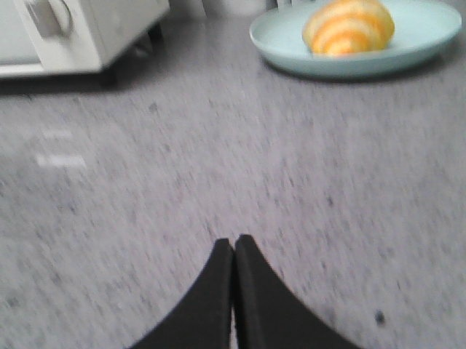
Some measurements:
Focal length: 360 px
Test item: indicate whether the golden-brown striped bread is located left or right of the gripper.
Right.
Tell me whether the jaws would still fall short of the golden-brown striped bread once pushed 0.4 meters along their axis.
Nope.
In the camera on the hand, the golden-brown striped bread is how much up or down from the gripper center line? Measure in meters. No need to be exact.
0.08 meters up.
